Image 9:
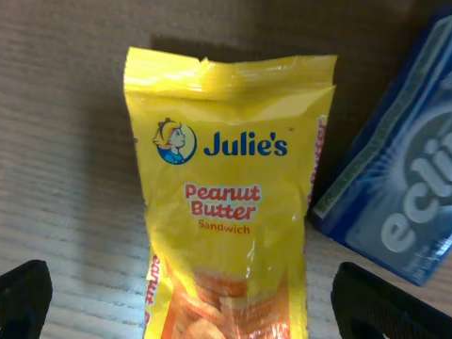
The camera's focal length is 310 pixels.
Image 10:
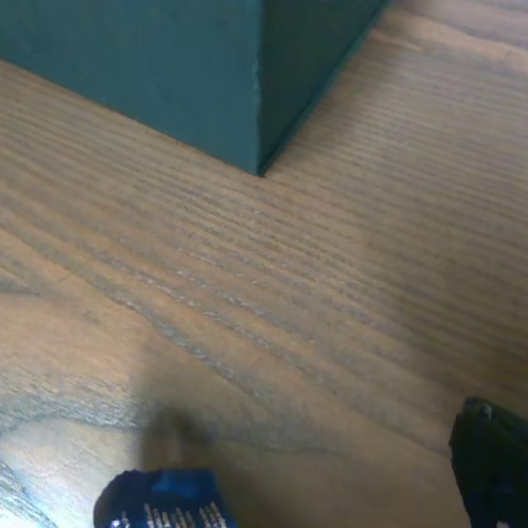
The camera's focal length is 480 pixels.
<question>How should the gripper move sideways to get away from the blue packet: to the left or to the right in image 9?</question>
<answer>left</answer>
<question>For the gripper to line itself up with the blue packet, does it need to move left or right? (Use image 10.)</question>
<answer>left</answer>
